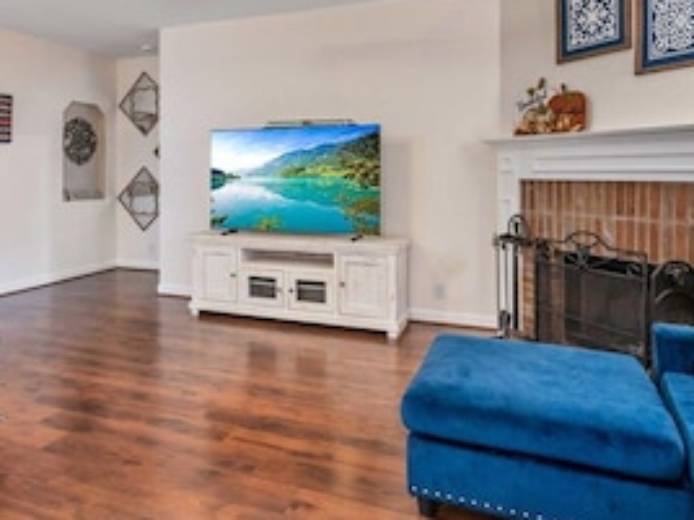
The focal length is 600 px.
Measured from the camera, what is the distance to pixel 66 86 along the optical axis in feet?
18.7

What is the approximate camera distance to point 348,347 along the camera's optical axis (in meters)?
4.16

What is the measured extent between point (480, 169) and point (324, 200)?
118 centimetres

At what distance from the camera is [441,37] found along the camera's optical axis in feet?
14.7

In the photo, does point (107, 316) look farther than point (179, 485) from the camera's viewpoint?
Yes

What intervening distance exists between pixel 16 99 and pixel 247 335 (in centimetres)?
325

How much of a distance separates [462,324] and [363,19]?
2.49m

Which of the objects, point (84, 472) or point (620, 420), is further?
point (84, 472)

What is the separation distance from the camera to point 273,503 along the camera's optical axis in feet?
7.51

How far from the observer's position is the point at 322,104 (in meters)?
4.82

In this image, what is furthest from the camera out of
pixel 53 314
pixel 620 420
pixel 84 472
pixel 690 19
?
pixel 53 314

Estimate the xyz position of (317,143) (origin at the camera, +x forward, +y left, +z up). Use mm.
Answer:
(4534, 274, 934)

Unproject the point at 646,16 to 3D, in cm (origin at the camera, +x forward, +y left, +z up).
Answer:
(341, -161, 138)

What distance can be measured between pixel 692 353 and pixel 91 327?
3.69m

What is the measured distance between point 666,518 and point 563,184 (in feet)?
8.03

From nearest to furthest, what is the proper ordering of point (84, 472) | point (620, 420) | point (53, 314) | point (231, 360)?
point (620, 420)
point (84, 472)
point (231, 360)
point (53, 314)

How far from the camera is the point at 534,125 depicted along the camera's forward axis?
405cm

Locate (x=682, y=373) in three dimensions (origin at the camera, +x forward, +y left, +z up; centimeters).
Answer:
(255, -121, -38)

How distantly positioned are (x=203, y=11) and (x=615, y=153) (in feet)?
10.6

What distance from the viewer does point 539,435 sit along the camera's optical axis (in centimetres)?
205

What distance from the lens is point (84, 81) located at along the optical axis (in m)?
5.92

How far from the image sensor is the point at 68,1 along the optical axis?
4.09 meters

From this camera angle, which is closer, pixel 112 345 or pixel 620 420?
pixel 620 420
